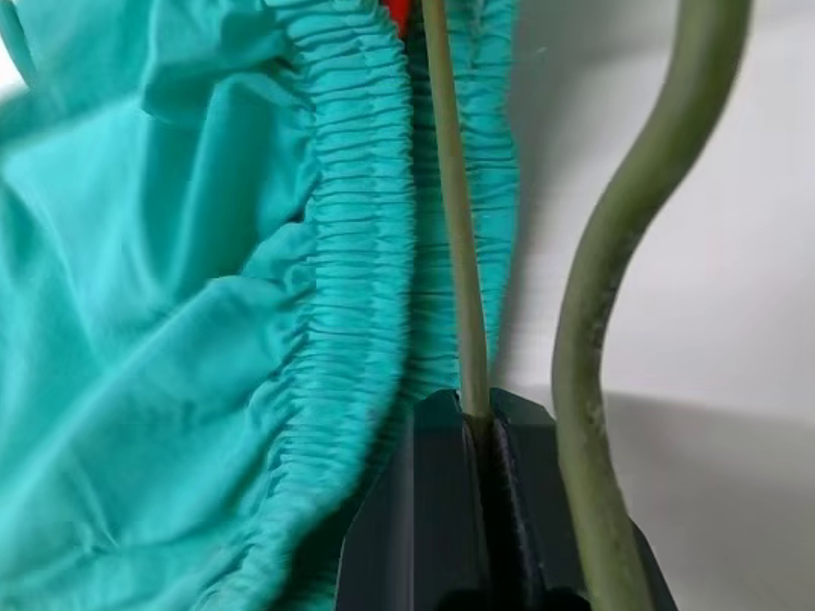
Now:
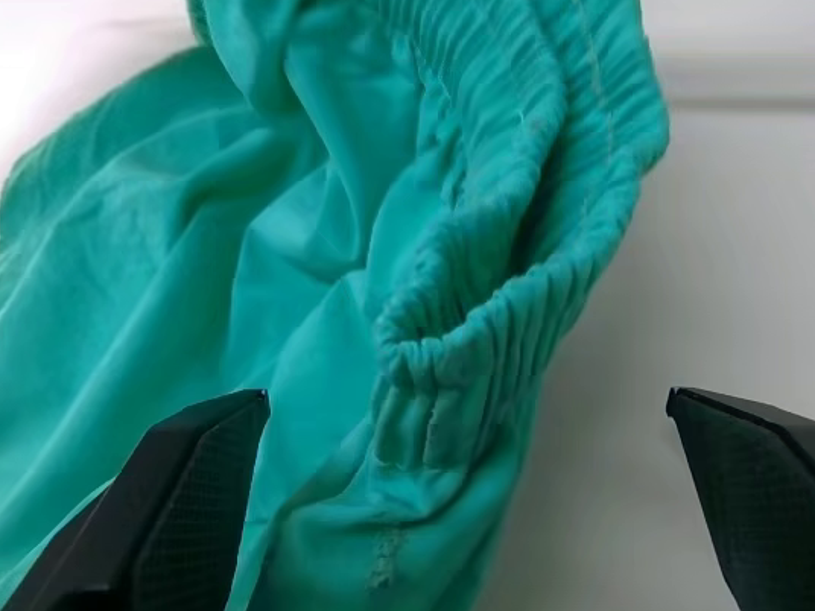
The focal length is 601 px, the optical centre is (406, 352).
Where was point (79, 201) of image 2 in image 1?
out of view
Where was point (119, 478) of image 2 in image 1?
on the gripper
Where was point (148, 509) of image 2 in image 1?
on the gripper
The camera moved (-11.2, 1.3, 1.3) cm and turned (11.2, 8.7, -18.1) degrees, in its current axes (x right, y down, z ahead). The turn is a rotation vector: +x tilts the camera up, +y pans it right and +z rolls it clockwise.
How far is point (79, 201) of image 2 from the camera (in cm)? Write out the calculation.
In image 1: out of view, so can't triangulate
Estimated depth ≈ 17.7 cm
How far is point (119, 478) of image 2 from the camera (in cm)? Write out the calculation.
In image 1: it moves with the camera, so can't triangulate
Estimated depth ≈ 6.8 cm
